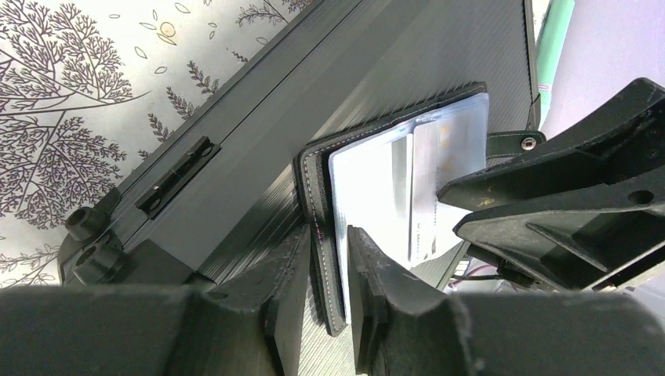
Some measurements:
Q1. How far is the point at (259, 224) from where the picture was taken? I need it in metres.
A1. I'd estimate 0.132m.

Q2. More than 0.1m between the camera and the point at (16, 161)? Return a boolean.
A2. True

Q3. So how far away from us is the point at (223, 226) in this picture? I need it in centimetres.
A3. The point at (223, 226) sits about 12.4cm away.

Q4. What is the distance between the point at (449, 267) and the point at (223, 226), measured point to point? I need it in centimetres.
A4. ~19.8cm

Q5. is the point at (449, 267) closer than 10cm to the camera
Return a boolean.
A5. False

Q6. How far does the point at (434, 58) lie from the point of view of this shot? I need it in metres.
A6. Somewhere near 0.182m.

